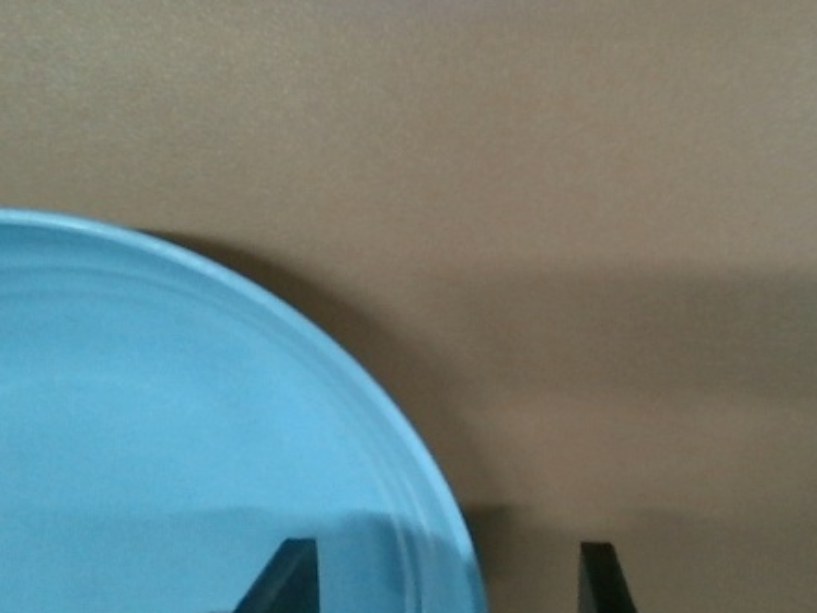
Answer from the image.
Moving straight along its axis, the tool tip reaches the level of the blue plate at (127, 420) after 1.1 centimetres.
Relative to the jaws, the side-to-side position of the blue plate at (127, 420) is 7.8 centimetres to the left.
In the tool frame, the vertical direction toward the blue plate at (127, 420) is up.
